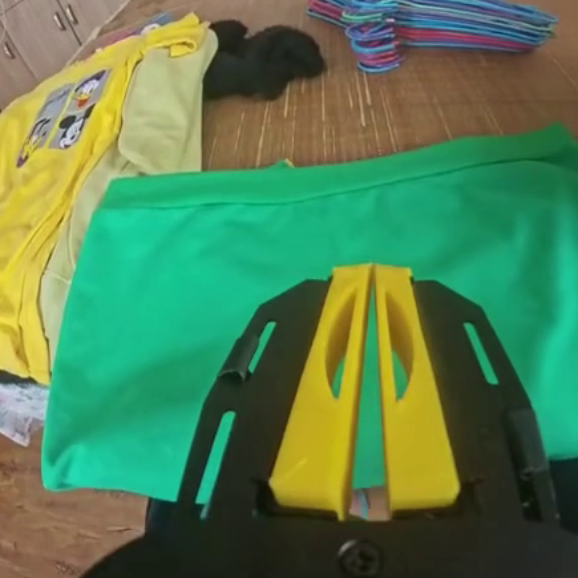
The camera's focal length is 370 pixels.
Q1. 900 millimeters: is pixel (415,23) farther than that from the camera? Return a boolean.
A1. False

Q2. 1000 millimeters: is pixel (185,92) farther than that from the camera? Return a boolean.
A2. False

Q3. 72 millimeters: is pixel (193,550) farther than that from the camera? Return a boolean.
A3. False

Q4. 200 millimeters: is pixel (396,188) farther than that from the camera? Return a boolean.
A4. True

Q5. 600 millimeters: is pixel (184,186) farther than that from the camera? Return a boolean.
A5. False

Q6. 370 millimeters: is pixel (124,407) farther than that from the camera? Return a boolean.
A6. False

